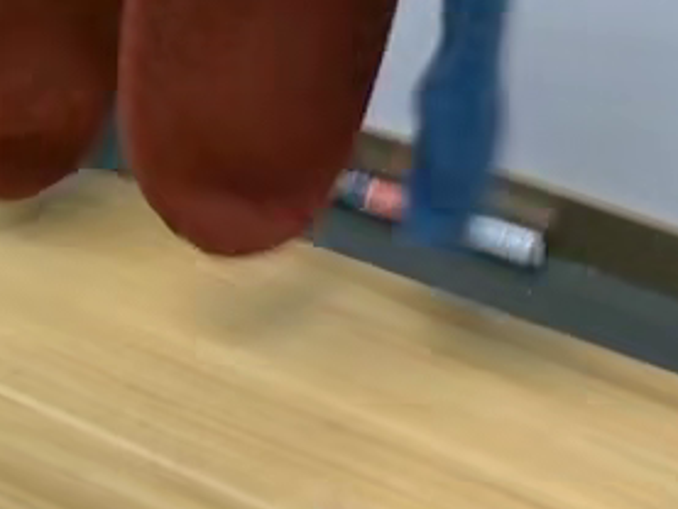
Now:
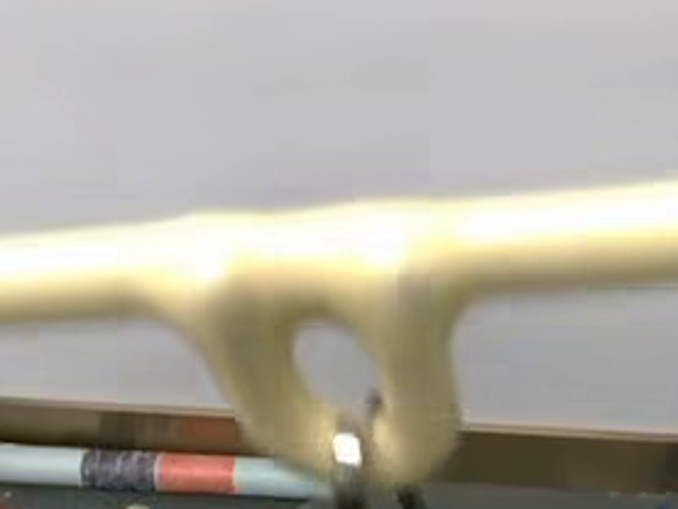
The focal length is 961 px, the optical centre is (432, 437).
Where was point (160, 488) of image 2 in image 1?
[364, 209]
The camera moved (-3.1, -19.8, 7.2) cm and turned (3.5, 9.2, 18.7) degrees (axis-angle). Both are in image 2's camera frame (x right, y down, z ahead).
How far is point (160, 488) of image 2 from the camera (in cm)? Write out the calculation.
Same point in image 1: (364, 209)
Lens distortion: small
With the camera's turn undone = (364, 209) rotated by (-3.5, -9.2, -18.7) degrees = (148, 323)
Disparity in y = 323 - 488 = -165 px
Pixels from centre = 323 - 437 = -114 px
Depth = (focal length * move down - pixels from centre * move ahead) / disparity = (961 * (-19.8) - (-114) * 7.2) / (-165) = (-19027.8 - (-820.8)) / (-165) = -18207 / (-165) = 110.3 cm
